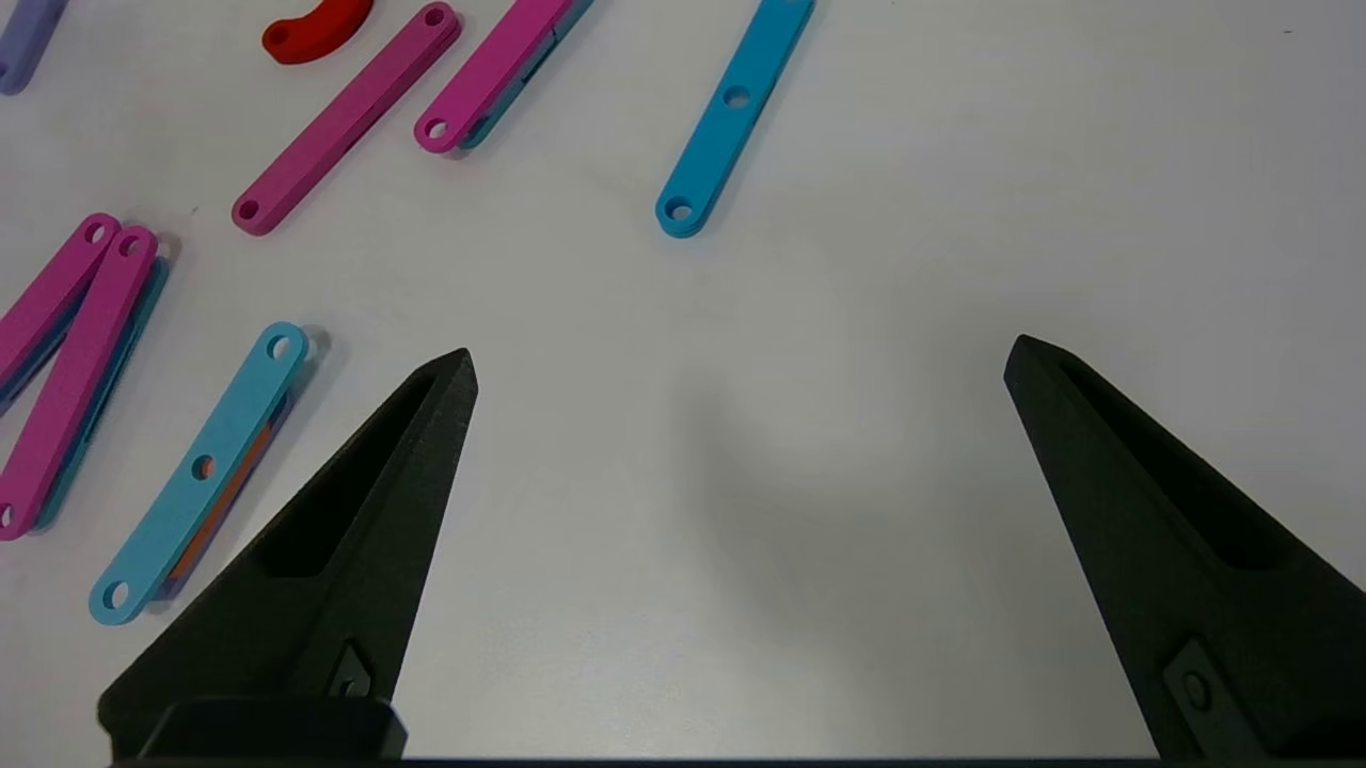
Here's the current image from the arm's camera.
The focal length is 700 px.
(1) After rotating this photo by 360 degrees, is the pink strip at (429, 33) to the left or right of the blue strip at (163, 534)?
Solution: Right.
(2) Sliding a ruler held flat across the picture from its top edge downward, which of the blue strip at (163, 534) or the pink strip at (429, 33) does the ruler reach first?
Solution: The pink strip.
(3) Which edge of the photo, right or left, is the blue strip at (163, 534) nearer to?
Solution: Left.
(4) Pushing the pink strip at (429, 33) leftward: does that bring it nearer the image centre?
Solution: No.
